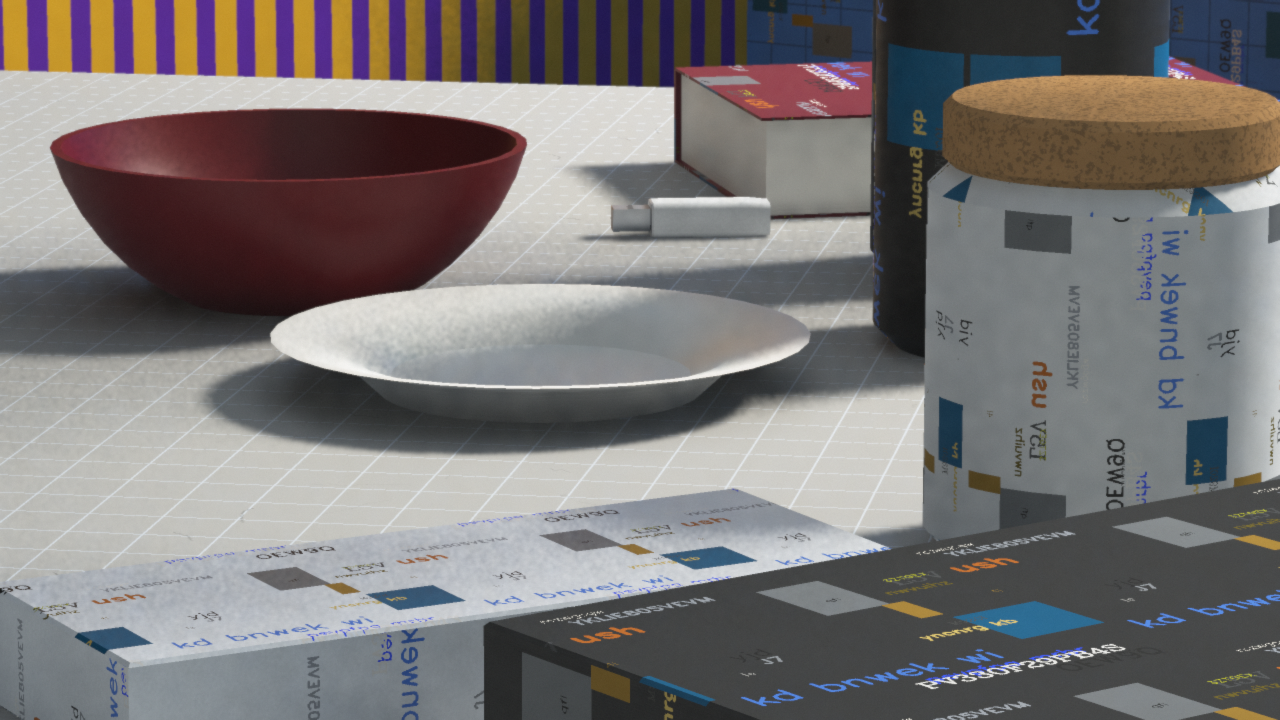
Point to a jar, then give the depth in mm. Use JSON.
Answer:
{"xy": [1099, 298], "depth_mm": 1011}

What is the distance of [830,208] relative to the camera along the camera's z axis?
1.503 m

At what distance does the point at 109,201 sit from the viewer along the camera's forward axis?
131.5 cm

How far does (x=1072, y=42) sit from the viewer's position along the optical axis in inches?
48.98

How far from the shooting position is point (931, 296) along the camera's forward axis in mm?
1044

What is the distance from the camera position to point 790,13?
5197mm

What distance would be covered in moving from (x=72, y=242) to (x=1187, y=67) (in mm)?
400

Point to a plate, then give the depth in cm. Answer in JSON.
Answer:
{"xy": [540, 348], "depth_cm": 127.0}

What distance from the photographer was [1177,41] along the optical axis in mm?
4913

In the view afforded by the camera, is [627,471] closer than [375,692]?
No

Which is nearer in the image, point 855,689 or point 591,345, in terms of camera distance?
point 855,689

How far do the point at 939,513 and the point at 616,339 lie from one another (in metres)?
0.242

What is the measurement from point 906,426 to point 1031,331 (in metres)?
0.178

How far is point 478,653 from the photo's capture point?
909 millimetres

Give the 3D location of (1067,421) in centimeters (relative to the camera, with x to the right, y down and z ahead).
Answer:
(9.3, 1.3, 101.8)

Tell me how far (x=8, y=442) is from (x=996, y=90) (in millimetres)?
278

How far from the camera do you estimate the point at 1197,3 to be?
16.049ft

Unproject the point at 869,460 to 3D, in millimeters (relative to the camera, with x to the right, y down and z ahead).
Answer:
(57, 25, 1154)

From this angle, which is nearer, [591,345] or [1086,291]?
[1086,291]
